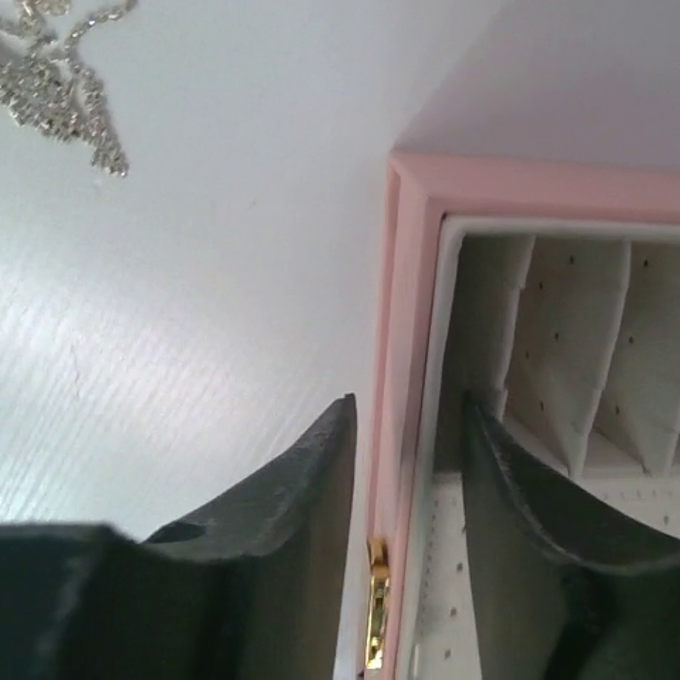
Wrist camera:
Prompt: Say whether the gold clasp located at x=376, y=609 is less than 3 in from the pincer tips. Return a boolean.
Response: true

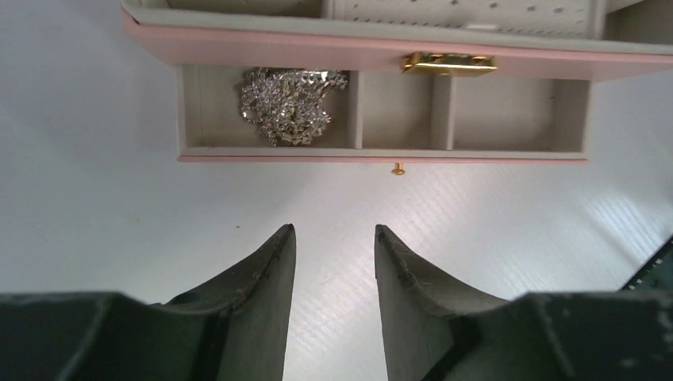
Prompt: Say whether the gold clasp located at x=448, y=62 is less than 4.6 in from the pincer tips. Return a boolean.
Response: true

